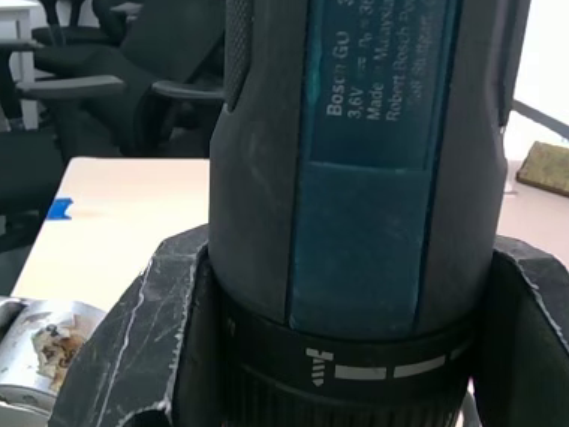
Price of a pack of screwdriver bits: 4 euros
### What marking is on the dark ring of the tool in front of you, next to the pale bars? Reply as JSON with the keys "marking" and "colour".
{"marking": "screw symbol", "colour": "white"}

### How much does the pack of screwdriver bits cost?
4 euros

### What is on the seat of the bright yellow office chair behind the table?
The office chairs in view are black, not yellow.

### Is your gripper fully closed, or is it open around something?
It is open around the tool between its fingers, not fully closed.

### From the camera, how far is the electric screwdriver near (373,120)? Roughly is fine. Tell me briefly.
About 6 centimeters.

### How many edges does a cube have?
Twelve edges

